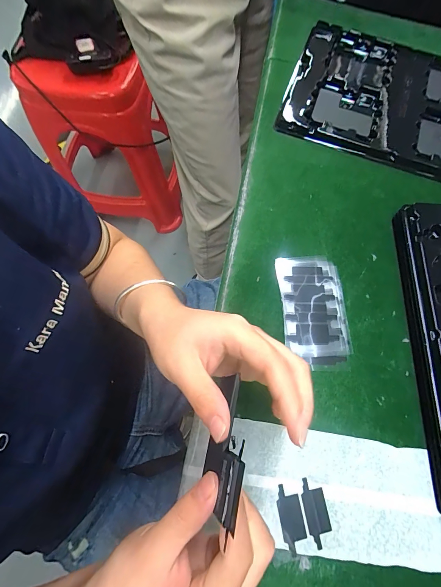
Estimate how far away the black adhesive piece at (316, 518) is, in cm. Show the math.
Endpoints: (305, 478), (321, 549)
Real size ≈ 6.0 cm
Size in the image = √((321 - 305)² + (549 - 478)²) = 73 px
Focal length ≈ 300 px
Distance from the camera = focal length · real size / size in the image = 300 · 6.0 / 73 = 24.7 cm
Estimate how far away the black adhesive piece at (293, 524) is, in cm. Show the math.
Endpoints: (281, 484), (295, 555)
Real size ≈ 5.9 cm
Size in the image = √((295 - 281)² + (555 - 484)²) = 72 px
Distance from the camera = focal length · real size / size in the image = 300 · 5.9 / 72 = 24.6 cm
